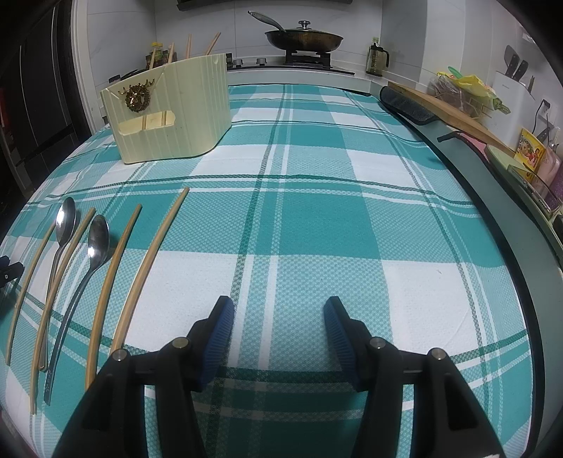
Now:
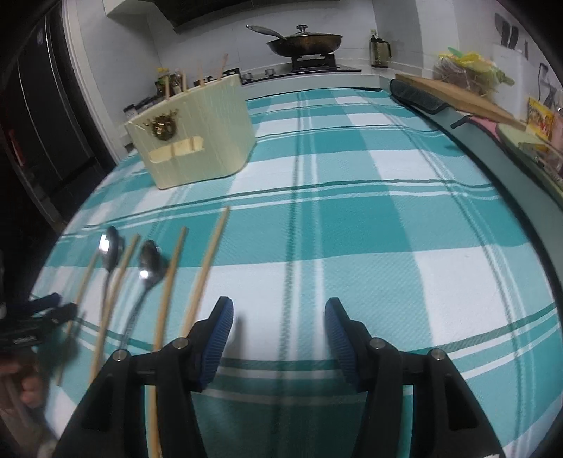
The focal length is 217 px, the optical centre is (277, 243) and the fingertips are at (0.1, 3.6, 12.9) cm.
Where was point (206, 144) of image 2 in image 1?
[176, 120]
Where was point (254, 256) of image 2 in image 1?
[205, 244]
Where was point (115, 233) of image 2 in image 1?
[73, 205]
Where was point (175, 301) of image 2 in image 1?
[118, 285]
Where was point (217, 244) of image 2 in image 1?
[169, 227]
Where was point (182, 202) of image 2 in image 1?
[143, 179]
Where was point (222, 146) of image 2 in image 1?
[193, 124]
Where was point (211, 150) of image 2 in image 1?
[181, 128]
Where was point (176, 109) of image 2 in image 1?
[153, 80]
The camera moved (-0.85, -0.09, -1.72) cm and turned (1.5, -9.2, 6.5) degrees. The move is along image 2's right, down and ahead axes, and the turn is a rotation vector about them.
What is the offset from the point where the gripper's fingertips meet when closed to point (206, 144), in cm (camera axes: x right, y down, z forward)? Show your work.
Match in image 1: (176, 120)
Lens distortion: too large to triangulate
Depth by eye ~ 23.8 cm
Right of the camera ~ -8.9 cm
Down from the camera ~ -12.3 cm
Offset = (right, down, depth) - fingertips = (-8.9, -12.3, 23.8) - (0.1, 3.6, 12.9) = (-9.0, -15.9, 10.9) cm
Between the fingers? no
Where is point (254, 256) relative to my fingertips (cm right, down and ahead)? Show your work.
Match in image 1: (205, 244)
Lens distortion: too large to triangulate
Depth by eye ~ 17.7 cm
Right of the camera = (x - centre x) * depth / focal length = (254 - 277) * 17.7 / 217 = -1.9 cm
Down from the camera = (y - centre y) * depth / focal length = (256 - 243) * 17.7 / 217 = 1.1 cm
Offset = (right, down, depth) - fingertips = (-1.9, 1.1, 17.7) - (0.1, 3.6, 12.9) = (-2.0, -2.5, 4.8) cm
Between the fingers? no
